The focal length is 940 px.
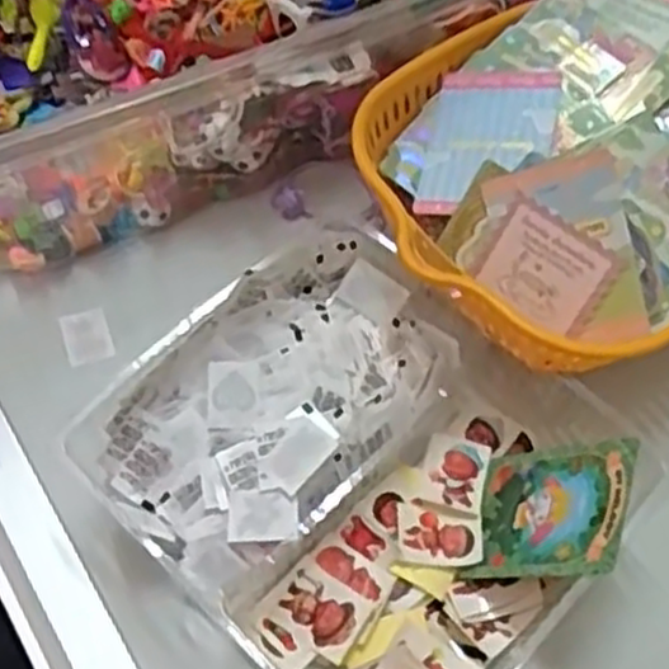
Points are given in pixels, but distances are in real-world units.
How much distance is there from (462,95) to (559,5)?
75 millimetres

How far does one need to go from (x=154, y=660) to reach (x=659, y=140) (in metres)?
0.346

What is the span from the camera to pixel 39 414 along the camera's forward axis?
0.473 meters

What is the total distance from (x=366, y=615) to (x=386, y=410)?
96 millimetres

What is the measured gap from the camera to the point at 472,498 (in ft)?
1.472

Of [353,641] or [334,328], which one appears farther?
[334,328]

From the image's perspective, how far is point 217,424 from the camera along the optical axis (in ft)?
1.448

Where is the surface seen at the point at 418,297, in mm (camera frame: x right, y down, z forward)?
(42, -18, 472)

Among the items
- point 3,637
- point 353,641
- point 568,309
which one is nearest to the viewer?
point 353,641

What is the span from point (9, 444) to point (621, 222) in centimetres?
31.9

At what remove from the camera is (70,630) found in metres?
0.470

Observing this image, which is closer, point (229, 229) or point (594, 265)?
point (594, 265)

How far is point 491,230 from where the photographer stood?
462 mm

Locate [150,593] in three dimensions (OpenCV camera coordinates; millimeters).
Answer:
(-86, 121, 434)

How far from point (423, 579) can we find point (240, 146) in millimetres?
248

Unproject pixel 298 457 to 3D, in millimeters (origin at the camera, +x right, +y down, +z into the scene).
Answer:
(-16, 56, 428)

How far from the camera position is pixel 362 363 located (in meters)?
0.463

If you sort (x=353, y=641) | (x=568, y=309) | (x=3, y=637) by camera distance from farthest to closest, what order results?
(x=3, y=637) > (x=568, y=309) > (x=353, y=641)

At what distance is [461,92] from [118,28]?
204 mm

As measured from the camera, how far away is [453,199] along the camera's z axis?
48.0cm

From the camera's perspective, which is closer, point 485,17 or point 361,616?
point 361,616

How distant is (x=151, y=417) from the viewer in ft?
1.433

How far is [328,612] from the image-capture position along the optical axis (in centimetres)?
41.4
